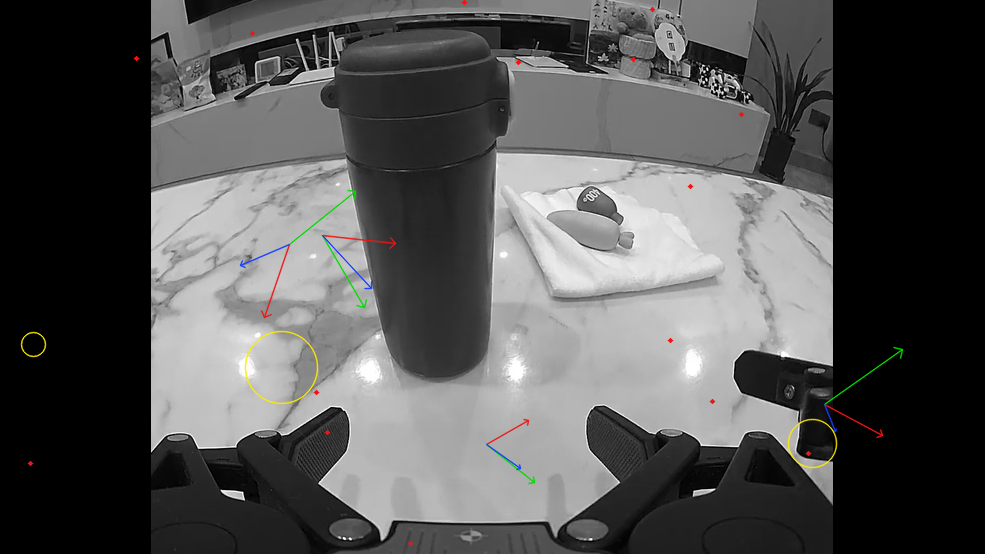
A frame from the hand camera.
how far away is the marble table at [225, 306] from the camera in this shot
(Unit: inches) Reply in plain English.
Judging by eye, the marble table at [225, 306] is 10.5 inches from the camera.

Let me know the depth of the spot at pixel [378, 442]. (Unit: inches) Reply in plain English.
In this image, the depth of the spot at pixel [378, 442] is roughly 7.7 inches.

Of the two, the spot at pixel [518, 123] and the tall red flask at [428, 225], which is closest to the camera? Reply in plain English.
Checking the spot at pixel [518, 123] against the tall red flask at [428, 225], the one with less depth is the tall red flask at [428, 225].

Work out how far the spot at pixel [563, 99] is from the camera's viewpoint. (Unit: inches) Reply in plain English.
The distance from the camera to the spot at pixel [563, 99] is 52.4 inches.

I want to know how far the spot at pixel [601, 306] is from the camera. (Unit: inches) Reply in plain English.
From where the picture was taken, the spot at pixel [601, 306] is about 11.0 inches away.

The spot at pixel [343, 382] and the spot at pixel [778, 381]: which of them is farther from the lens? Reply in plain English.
Of the spot at pixel [343, 382] and the spot at pixel [778, 381], the more distant from the viewpoint is the spot at pixel [343, 382].

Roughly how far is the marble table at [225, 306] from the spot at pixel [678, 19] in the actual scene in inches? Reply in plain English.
The Euclidean distance from the marble table at [225, 306] to the spot at pixel [678, 19] measures 70.3 inches.

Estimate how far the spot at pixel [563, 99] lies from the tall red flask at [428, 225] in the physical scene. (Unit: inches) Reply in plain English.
In the real scene, the tall red flask at [428, 225] and the spot at pixel [563, 99] are separated by 53.4 inches, point to point.

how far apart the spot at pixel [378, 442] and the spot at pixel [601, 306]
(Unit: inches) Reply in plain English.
The 3D distance between the spot at pixel [378, 442] and the spot at pixel [601, 306] comes to 6.8 inches.

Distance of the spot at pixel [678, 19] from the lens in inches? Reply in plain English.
In camera coordinates, the spot at pixel [678, 19] has a depth of 50.6 inches.

